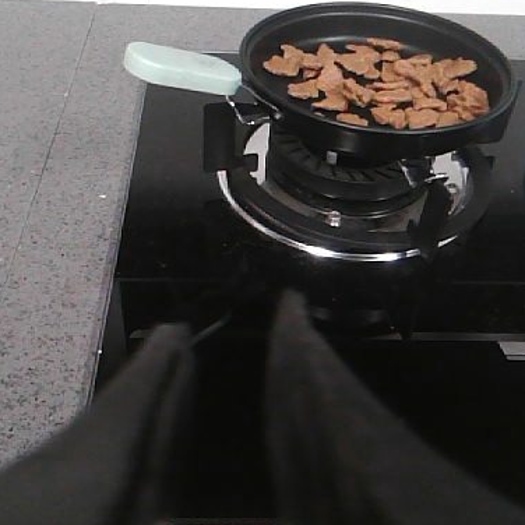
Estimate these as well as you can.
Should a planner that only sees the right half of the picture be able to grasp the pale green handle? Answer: no
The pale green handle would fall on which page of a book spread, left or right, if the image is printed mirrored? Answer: right
